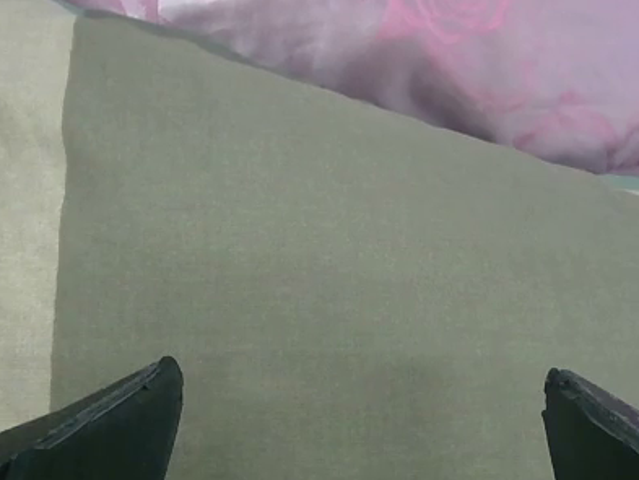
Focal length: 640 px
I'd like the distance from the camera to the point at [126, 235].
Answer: 22.3 cm
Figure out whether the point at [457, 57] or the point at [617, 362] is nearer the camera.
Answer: The point at [617, 362]
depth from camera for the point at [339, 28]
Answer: 39.3 cm
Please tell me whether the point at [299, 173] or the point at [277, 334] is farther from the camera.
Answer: The point at [299, 173]
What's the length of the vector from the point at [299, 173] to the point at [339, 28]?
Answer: 17.7 cm
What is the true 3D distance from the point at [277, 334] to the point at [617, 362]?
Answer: 14.3 cm
